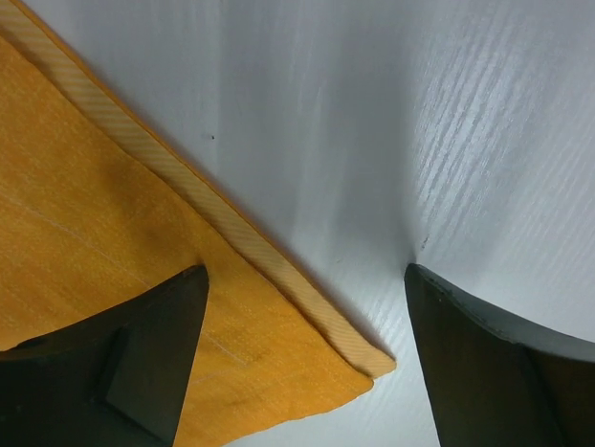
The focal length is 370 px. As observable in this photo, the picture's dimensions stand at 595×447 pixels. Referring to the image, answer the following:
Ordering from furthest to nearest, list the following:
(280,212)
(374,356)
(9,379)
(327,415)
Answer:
(327,415) → (374,356) → (280,212) → (9,379)

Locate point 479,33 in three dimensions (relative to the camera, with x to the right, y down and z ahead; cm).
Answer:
(4.8, -5.0, 9.7)

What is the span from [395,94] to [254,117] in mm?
41

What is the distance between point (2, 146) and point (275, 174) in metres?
0.09

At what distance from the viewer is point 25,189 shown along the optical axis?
12.6 centimetres

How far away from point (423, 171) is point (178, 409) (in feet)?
0.35

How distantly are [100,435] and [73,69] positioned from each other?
3.74 inches

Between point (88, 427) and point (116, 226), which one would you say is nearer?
point (88, 427)

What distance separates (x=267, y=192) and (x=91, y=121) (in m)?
0.06

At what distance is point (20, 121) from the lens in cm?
11.3

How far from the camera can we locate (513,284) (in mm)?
144

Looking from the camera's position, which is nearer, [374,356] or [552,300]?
[552,300]

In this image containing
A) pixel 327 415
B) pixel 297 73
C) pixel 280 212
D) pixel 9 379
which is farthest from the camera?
pixel 327 415

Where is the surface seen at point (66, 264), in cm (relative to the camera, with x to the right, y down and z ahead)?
(-8.9, 1.6, 14.4)

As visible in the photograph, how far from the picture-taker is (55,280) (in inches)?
5.82

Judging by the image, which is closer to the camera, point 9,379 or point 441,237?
point 9,379

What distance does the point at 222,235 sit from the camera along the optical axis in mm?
136

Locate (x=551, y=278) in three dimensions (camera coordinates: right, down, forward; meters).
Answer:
(0.098, 0.021, 0.141)

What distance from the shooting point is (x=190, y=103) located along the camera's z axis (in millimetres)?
111

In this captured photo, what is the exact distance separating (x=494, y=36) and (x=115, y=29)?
0.10 meters

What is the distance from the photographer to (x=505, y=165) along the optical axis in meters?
0.12

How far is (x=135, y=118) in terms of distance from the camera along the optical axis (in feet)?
0.37

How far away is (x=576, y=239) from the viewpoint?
0.13 meters
